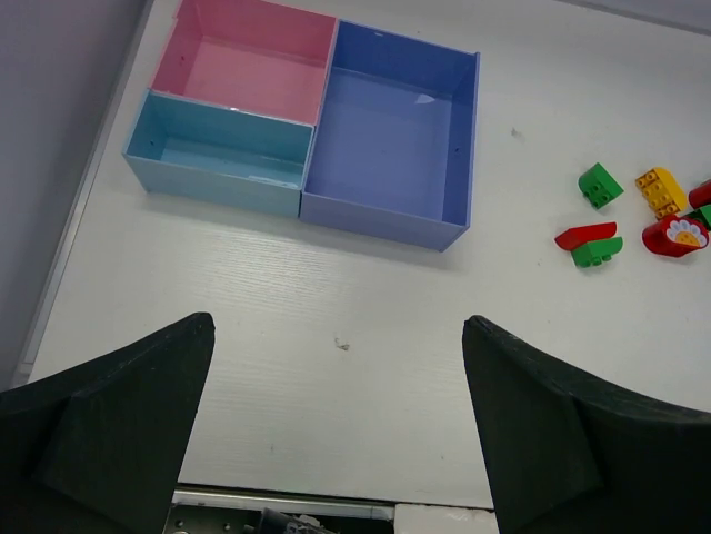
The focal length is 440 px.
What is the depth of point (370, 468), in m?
0.410
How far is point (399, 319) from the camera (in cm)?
45.9
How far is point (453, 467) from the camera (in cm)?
42.1
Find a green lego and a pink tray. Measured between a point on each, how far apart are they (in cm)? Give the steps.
Green lego: at (598, 186), depth ≈ 51.8 cm
Pink tray: at (252, 56), depth ≈ 52.8 cm
Gap in the image plane ≈ 44.8 cm
Depth gap = 52.8 − 51.8 = 1.0 cm
Total distance = √(gap in the image plane² + depth gap²) = √(44.8² + 1.0²) = 44.8 cm
